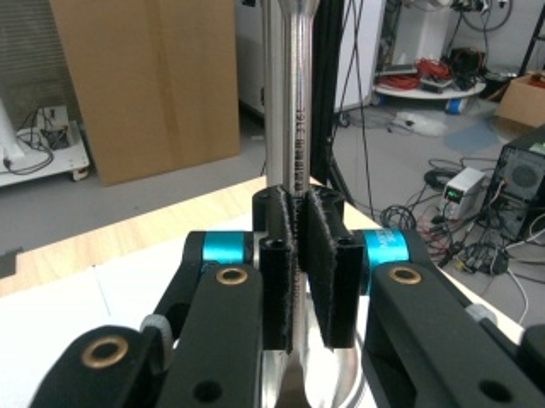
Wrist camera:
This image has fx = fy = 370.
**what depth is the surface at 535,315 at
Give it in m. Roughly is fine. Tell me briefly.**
Somewhere near 1.2 meters.

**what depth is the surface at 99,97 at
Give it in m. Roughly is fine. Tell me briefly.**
Somewhere near 1.5 meters.

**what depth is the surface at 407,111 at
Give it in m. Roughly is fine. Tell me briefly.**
Somewhere near 2.6 meters.

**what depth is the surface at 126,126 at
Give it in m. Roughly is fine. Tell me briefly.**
Somewhere near 1.7 meters.

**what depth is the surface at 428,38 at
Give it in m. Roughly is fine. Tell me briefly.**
Somewhere near 2.6 meters.

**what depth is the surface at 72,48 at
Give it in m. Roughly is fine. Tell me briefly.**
Somewhere near 1.4 meters.

